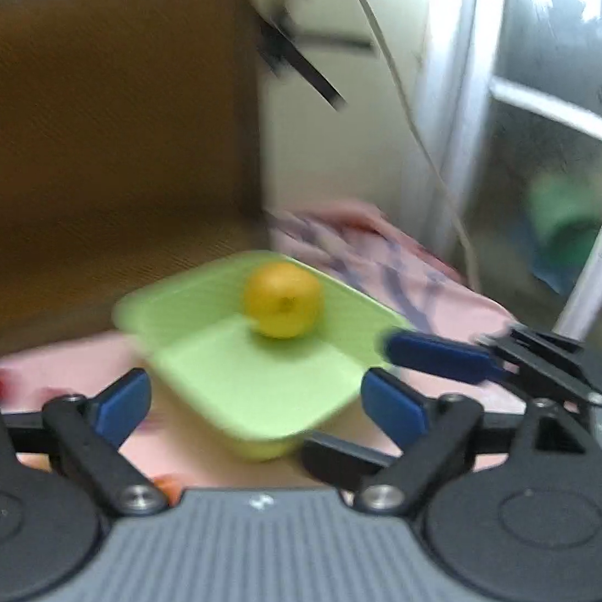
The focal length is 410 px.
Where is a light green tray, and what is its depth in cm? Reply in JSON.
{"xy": [264, 391], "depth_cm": 31.8}
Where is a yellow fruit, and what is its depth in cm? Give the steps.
Pixel: (283, 294)
Edges: (244, 299), (321, 299)
Size in the image = 321 − 244 = 77 px
True size ≈ 6.8 cm
Distance = focal length × true size / size in the image = 410 × 6.8 / 77 = 36.2 cm
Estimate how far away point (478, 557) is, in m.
0.041
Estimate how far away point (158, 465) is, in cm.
24.8
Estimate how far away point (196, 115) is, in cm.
36.8
